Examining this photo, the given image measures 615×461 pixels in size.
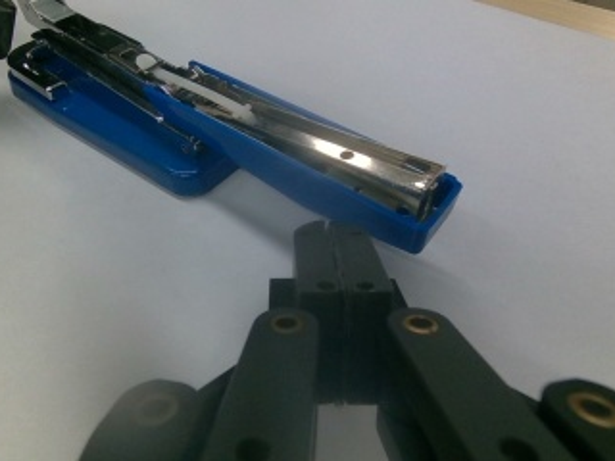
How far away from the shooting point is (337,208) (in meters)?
0.12

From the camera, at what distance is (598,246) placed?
0.15m

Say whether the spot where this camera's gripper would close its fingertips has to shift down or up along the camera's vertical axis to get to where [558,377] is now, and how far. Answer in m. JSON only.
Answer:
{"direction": "down", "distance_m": 0.033}

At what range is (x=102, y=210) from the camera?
0.505ft

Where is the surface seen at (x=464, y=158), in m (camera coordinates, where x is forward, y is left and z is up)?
(0.179, -0.066, 0.030)

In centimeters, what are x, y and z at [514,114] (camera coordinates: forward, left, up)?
(20.0, -9.7, 5.5)

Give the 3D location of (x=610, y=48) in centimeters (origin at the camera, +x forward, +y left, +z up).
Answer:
(24.1, -17.0, 10.2)

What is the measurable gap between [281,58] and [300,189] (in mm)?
126

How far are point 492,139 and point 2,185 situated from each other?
20.7 cm

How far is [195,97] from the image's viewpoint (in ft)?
0.48

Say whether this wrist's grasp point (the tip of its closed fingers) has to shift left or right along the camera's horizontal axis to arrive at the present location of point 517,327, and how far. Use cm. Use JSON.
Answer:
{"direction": "right", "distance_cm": 6.1}

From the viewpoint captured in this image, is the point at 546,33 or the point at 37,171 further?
the point at 546,33

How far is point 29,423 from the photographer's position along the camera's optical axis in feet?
0.35

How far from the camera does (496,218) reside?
158mm

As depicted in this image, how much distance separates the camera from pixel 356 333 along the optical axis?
74 millimetres

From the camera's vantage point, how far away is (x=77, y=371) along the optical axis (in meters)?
0.12

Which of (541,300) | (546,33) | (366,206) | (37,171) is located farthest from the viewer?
(546,33)

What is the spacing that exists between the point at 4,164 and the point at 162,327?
4.29 inches

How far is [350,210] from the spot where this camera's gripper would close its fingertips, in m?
0.02

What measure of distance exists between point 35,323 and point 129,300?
0.03 m

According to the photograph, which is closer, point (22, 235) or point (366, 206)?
point (366, 206)

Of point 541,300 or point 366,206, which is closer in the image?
point 366,206

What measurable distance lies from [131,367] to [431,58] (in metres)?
0.21

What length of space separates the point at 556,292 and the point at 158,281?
13.0 cm

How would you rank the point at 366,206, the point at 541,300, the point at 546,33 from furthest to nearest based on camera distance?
1. the point at 546,33
2. the point at 541,300
3. the point at 366,206

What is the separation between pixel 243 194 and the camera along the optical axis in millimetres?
161

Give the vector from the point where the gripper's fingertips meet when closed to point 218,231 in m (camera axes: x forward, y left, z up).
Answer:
(0.037, 0.036, 0.008)
